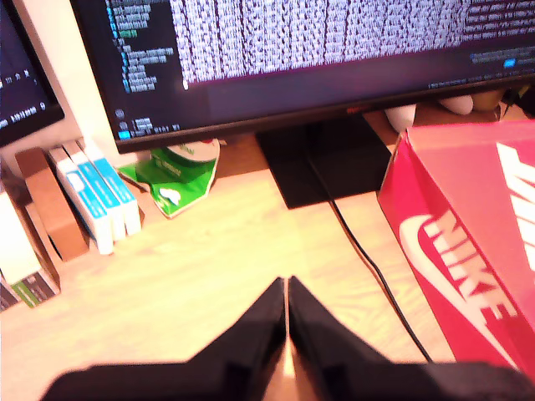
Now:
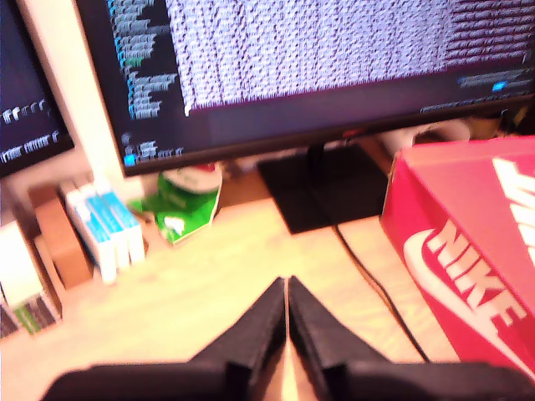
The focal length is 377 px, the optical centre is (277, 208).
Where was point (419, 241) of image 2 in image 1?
[416, 224]
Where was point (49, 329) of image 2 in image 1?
[49, 302]
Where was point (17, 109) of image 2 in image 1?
[3, 78]
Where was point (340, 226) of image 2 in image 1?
[338, 201]
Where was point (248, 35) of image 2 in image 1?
[255, 5]
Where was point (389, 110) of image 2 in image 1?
[396, 86]
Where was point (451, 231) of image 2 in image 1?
[450, 221]
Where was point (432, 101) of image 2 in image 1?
[441, 77]
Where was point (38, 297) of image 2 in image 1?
[36, 274]
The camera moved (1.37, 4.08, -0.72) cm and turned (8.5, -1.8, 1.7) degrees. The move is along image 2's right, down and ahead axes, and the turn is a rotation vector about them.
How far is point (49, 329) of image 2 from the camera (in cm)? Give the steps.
Same point in image 1: (49, 302)
Lens distortion: small
Corrected for the turn = (49, 302) rotated by (-8.5, 1.8, -1.7) degrees = (58, 369)
Disparity in y = 369 - 329 = 40 px
Pixels from centre = 369 - 208 = 161 px
Depth = (focal length * move down - pixels from centre * move ahead) / disparity = (377 * 4.08 - 161 * (-0.72)) / 40 = (1538.16 - (-115.92)) / 40 = 1654.08 / 40 = 41.4 cm
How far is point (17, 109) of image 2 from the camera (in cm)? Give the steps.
Same point in image 1: (3, 78)
Lens distortion: small
Corrected for the turn = (3, 78) rotated by (-8.5, 1.8, -1.7) degrees = (28, 147)
Disparity in y = 147 - 109 = 38 px
Pixels from centre = 147 - 208 = -61 px
Depth = (focal length * move down - pixels from centre * move ahead) / disparity = (377 * 4.08 - (-61) * (-0.72)) / 38 = (1538.16 - 43.92) / 38 = 1494.24 / 38 = 39.3 cm
